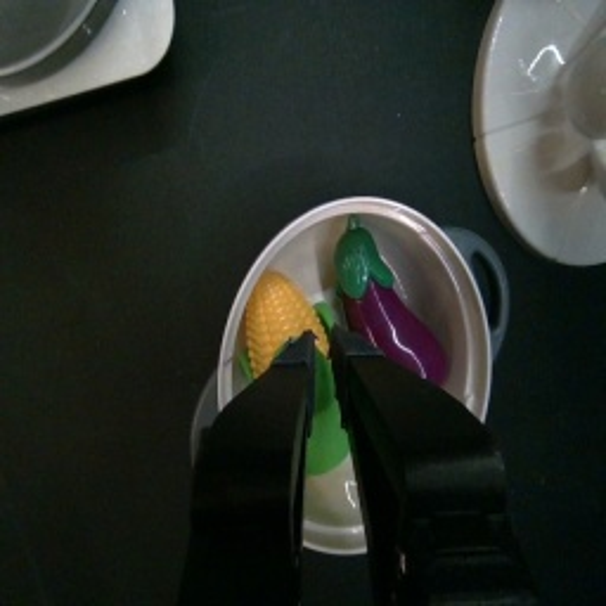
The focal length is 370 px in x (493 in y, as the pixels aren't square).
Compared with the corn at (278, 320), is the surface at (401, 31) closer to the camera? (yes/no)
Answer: no
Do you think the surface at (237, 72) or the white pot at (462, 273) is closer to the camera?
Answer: Looks like the white pot at (462, 273).
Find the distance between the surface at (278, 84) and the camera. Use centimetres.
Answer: Around 19.0 centimetres.
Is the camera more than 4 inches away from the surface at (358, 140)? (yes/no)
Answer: yes
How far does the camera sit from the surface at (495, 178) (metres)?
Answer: The depth is 0.203 metres.
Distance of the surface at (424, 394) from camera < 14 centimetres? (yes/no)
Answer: yes
